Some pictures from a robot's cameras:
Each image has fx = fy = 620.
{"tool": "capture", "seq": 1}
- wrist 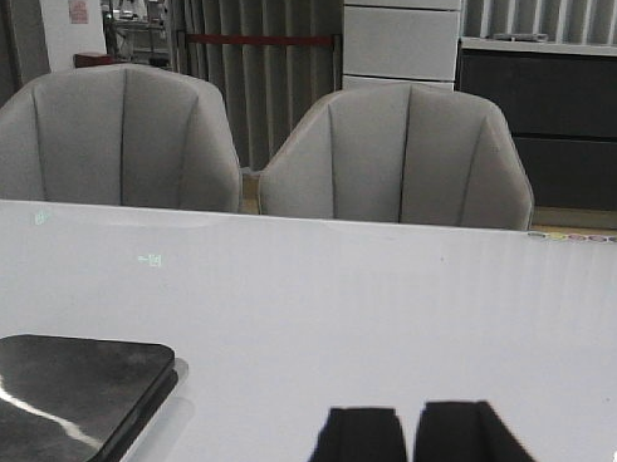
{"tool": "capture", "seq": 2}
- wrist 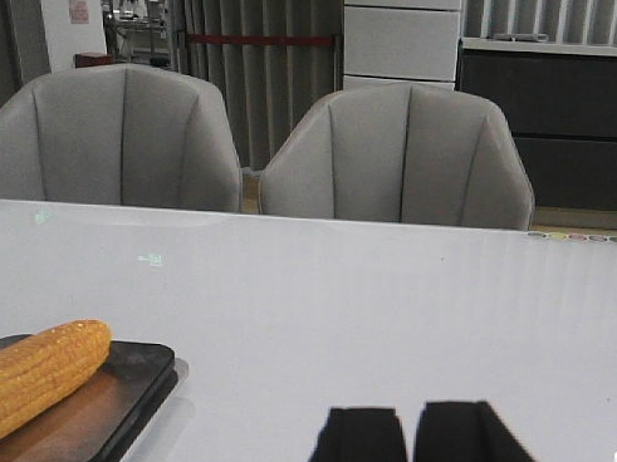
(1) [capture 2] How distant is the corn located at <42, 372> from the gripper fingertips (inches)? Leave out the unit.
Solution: 12.7
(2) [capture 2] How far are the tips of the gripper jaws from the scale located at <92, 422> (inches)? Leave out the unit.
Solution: 12.4
